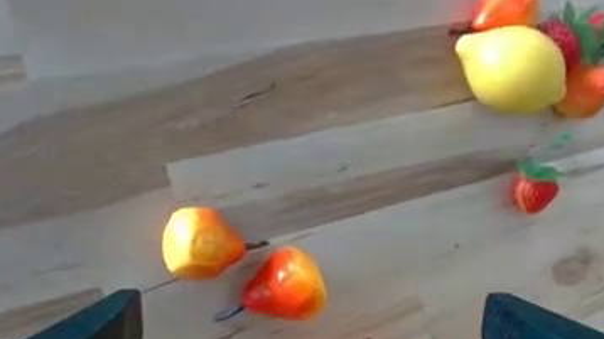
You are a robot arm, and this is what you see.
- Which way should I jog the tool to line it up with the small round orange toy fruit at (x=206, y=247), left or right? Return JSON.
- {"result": "left"}
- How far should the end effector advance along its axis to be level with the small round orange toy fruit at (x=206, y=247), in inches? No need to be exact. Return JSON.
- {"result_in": 4}
